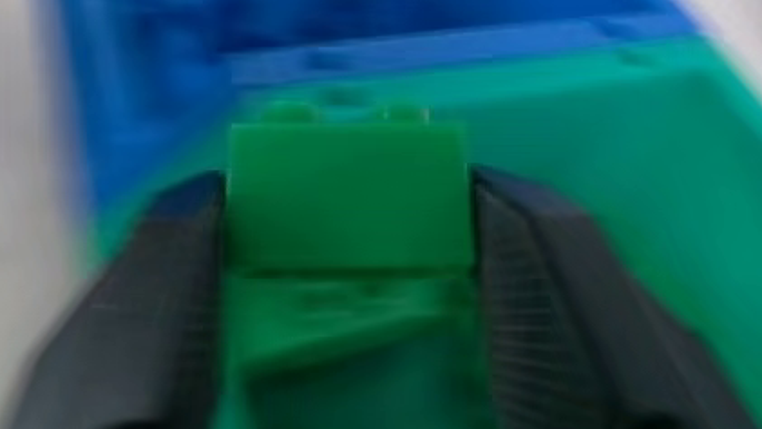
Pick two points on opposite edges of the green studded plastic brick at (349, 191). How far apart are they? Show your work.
True size ≈ 1.9 cm
Edge pixels: (349, 122), (349, 270)
Apparent size = 270 - 122 = 148 px
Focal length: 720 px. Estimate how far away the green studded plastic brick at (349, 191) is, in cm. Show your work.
Depth = focal length × true size / apparent size = 720 × 1.9 / 148 = 9.2 cm
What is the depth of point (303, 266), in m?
0.091
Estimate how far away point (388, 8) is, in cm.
29.3
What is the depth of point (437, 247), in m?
0.091
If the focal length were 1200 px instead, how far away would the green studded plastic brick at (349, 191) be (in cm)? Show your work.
Depth = focal length × true size / apparent size = 1200 × 1.9 / 148 = 15.4 cm
